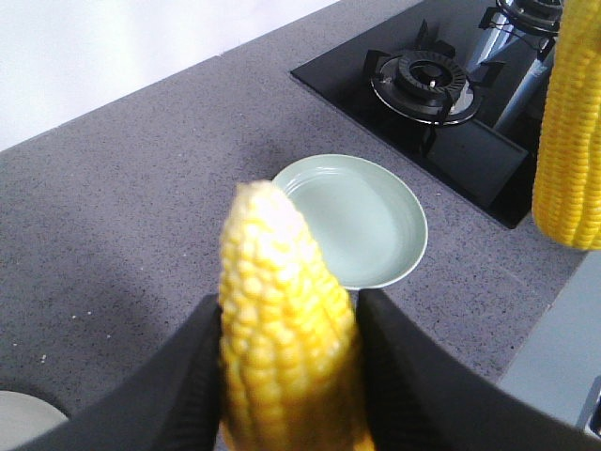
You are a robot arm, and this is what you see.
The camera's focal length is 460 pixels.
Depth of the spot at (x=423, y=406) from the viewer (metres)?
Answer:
0.069 metres.
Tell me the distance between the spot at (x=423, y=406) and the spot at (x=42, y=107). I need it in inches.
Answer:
25.5 inches.
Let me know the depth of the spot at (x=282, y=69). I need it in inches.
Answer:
30.1 inches.
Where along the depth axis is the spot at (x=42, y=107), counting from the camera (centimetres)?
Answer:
60.0 centimetres.
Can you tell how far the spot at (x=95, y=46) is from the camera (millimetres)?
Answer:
601 millimetres.
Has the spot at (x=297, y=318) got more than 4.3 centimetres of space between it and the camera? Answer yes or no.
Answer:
Yes.
